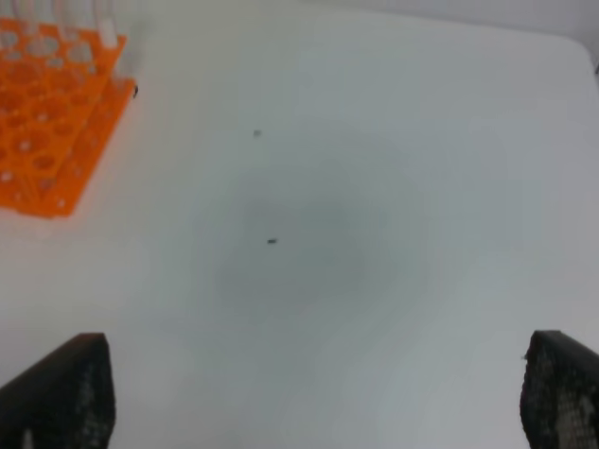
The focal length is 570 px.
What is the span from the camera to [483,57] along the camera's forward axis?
1.541 feet

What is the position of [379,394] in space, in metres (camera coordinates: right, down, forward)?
(0.041, 0.087, 0.296)

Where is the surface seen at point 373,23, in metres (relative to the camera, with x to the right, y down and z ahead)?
(0.062, -0.169, 0.487)

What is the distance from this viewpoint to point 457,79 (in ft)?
1.478

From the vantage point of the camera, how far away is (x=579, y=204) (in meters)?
0.383

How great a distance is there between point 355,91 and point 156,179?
0.165m

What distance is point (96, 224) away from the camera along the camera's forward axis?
1.144 feet

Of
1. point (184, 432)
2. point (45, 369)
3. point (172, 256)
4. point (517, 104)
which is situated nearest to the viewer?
point (45, 369)

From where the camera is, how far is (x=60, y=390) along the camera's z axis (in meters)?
0.096

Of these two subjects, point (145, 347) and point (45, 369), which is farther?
point (145, 347)

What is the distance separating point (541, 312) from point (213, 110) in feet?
0.831

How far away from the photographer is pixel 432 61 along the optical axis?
1.516 ft

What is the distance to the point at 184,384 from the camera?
293 mm

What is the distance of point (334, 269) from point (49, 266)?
162mm

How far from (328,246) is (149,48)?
0.223 metres

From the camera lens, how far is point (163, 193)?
366 mm

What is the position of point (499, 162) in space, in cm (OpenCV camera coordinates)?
(13.8, -4.3, 40.1)

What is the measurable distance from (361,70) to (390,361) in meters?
0.240

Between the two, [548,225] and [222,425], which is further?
[548,225]

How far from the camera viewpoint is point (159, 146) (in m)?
0.390

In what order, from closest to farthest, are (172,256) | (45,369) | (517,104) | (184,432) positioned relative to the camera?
(45,369)
(184,432)
(172,256)
(517,104)

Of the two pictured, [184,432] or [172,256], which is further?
[172,256]

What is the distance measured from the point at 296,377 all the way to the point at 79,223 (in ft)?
0.527
